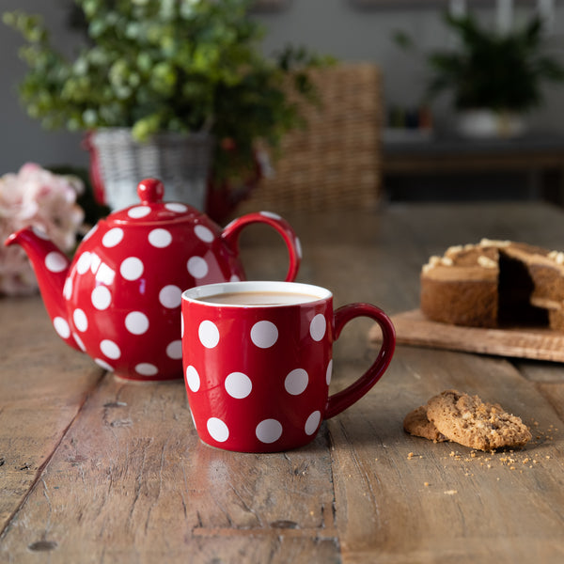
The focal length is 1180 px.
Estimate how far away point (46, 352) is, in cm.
92.4
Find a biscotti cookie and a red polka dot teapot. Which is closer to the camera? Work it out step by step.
Biscotti cookie: pixel (476, 422), depth ≈ 70.9 cm
Red polka dot teapot: pixel (138, 280), depth ≈ 79.2 cm
Compare the depths: 70.9 < 79.2
Closer to the camera: biscotti cookie
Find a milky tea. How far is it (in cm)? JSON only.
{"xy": [259, 298], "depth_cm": 74.4}
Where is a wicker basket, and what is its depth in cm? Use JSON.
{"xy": [330, 148], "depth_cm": 197.4}
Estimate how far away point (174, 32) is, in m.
1.267
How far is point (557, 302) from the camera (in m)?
0.949
